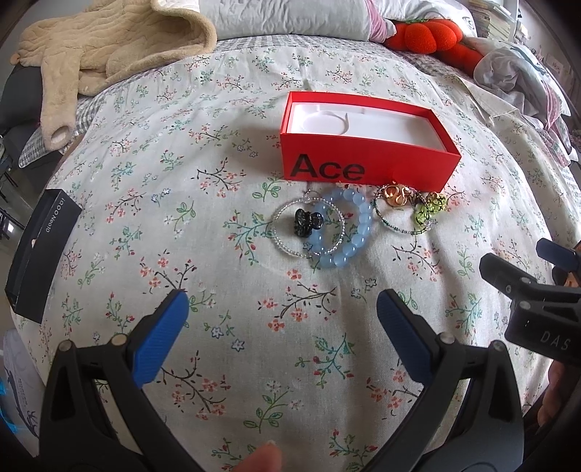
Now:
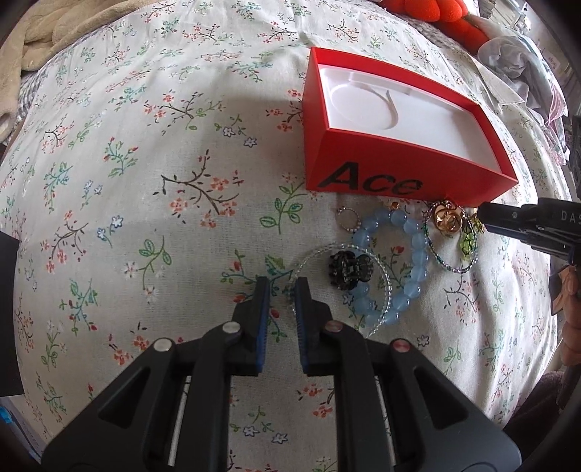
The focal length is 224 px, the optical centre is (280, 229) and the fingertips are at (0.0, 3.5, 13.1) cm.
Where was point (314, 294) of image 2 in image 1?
[281, 238]
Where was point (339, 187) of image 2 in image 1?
[305, 176]
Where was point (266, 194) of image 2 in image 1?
[258, 181]
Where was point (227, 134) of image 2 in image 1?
[240, 149]
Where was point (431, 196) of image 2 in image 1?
[379, 179]
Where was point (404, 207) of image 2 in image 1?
[356, 189]
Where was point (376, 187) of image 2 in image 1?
[330, 173]
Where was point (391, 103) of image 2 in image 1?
[347, 120]
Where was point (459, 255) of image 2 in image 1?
[413, 224]
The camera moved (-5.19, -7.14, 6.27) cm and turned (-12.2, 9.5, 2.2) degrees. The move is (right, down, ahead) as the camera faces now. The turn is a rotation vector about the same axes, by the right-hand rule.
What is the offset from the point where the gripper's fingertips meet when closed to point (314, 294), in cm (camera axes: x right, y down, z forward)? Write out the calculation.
In image 1: (281, 238)
Lens distortion: small
With the camera's turn undone = (281, 238) rotated by (12.2, -9.5, -2.2) degrees = (243, 190)
Shift in y = 190 - 294 = -104 px
Pixels from centre = 190 - 229 = -39 px
Depth = (focal length × move down - pixels from centre × move ahead) / shift = (224 × (-7.14) - (-39) × 6.27) / (-104) = (-1599.36 - (-244.53)) / (-104) = -1354.83 / (-104) = 13.0 cm
Right of the camera = (x - centre x) × depth / focal length = (314 - 280) × 13.0 / 224 = 2.0 cm
Down from the camera = (y - centre y) × depth / focal length = (294 - 229) × 13.0 / 224 = 3.8 cm
Offset = (right, down, depth) - fingertips = (2.0, 3.8, 13.0) - (0.0, 3.5, 13.1) = (2.0, 0.3, -0.1) cm
Between the fingers? maybe
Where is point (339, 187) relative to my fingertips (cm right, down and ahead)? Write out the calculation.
In image 1: (305, 176)
Lens distortion: small
With the camera's turn undone = (305, 176) rotated by (12.2, -9.5, -2.2) degrees = (265, 122)
Shift in x = 265 - 339 = -74 px
Pixels from centre = 265 - 280 = -15 px
Depth = (focal length × move right - pixels from centre × move ahead) / shift = (224 × (-5.19) - (-15) × 6.27) / (-74) = (-1162.56 - (-94.05)) / (-74) = -1068.51 / (-74) = 14.4 cm
Right of the camera = (x - centre x) × depth / focal length = (339 - 280) × 14.4 / 224 = 3.8 cm
Down from the camera = (y - centre y) × depth / focal length = (187 - 229) × 14.4 / 224 = -2.7 cm
Offset = (right, down, depth) - fingertips = (3.8, -2.7, 14.4) - (0.0, 3.5, 13.1) = (3.8, -6.2, 1.3) cm
Between the fingers? no
